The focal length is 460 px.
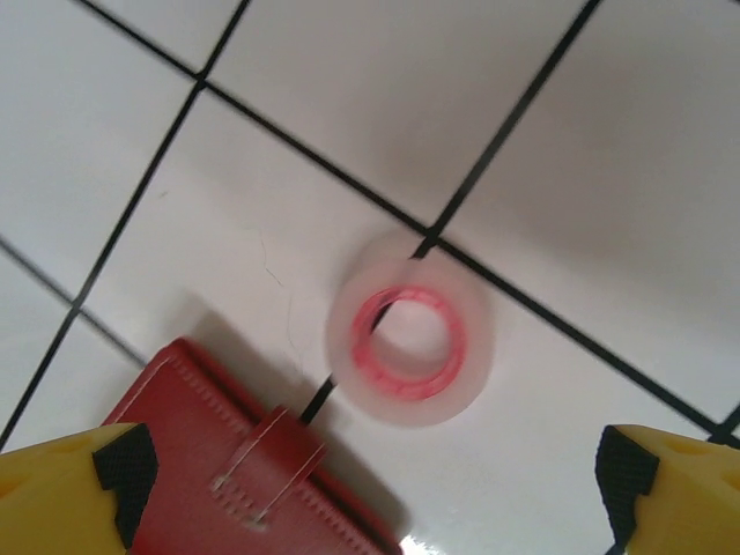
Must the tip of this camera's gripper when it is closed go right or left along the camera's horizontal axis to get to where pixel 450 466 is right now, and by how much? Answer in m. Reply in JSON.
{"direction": "right", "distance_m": 0.025}

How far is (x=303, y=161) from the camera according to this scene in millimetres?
154

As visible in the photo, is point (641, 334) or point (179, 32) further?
point (179, 32)

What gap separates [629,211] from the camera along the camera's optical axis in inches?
5.17

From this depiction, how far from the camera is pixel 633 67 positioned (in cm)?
13.0

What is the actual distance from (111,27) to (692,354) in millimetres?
225

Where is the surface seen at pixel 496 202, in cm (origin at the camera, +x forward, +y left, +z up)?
(14.0, -3.9, 2.4)

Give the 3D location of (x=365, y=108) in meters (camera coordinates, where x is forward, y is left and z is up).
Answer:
(0.148, 0.001, 0.056)

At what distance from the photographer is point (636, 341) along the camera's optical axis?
0.132 metres

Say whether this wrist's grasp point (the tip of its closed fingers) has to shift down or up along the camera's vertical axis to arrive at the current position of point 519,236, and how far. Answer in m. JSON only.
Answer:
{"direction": "up", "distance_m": 0.047}

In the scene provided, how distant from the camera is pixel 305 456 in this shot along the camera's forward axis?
14.3cm

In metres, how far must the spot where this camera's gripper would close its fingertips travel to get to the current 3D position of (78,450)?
0.054

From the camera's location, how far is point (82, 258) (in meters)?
0.177

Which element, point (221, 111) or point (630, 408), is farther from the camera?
point (221, 111)

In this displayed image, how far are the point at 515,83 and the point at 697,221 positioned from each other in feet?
0.214

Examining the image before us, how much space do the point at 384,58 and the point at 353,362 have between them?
9.9 centimetres

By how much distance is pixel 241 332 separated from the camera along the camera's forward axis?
6.38 inches

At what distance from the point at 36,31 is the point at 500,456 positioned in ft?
0.761

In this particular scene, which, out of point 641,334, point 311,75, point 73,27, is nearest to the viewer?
point 641,334

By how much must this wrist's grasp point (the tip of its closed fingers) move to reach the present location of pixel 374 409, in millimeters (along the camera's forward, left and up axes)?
(58, -1, -9)

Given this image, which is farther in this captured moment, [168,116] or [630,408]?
[168,116]

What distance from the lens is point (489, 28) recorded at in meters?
0.138

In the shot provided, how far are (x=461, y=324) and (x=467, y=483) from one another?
2.02 inches

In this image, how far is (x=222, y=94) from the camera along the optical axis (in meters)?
0.160

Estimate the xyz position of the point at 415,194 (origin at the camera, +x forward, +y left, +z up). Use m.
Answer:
(0.146, -0.015, 0.027)

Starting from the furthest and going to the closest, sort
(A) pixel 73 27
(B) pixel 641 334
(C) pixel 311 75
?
(A) pixel 73 27, (C) pixel 311 75, (B) pixel 641 334

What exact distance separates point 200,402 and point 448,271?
3.54 inches
